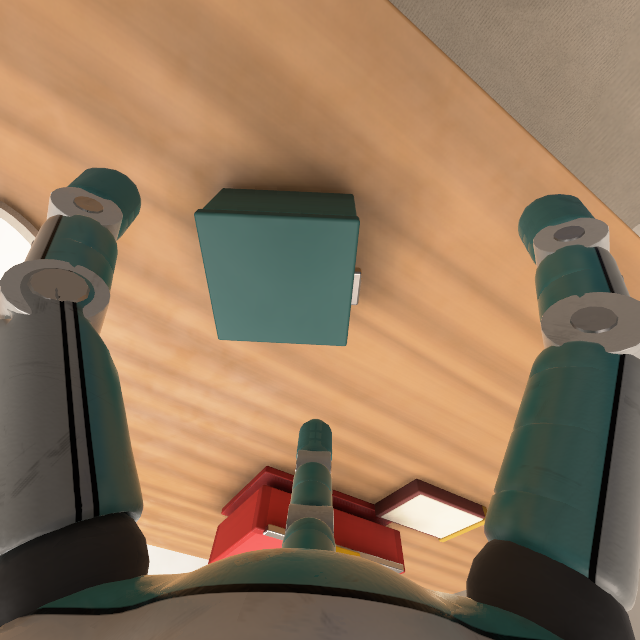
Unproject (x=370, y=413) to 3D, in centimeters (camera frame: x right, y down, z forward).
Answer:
(5.5, 10.2, 36.2)

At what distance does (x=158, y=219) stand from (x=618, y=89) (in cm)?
111.6

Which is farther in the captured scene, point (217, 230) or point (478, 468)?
point (478, 468)

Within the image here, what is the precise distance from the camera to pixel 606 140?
0.866 m

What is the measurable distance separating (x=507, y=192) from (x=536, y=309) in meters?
0.108

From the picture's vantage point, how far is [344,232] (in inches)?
7.29

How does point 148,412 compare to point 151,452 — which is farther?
point 151,452

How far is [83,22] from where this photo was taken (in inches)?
6.99

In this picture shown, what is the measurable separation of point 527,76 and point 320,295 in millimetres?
951

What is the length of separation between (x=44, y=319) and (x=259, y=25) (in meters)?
0.194

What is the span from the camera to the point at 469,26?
0.744 metres

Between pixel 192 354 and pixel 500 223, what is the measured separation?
282 millimetres

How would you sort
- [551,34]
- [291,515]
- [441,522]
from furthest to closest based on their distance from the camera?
[551,34] → [441,522] → [291,515]

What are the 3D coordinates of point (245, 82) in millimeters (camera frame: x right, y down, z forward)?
(-43, -136, 190)

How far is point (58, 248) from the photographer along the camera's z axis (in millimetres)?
74

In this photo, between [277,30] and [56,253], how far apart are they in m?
0.177

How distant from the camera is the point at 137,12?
0.572 feet

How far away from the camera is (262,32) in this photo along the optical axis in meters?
0.177

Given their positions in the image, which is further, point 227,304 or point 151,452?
point 151,452

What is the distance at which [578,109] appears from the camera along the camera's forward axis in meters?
0.828

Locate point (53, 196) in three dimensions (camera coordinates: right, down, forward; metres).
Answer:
(-0.067, -0.031, 0.084)

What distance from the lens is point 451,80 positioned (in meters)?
0.186

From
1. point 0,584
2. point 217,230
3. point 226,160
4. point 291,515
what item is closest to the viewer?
point 0,584
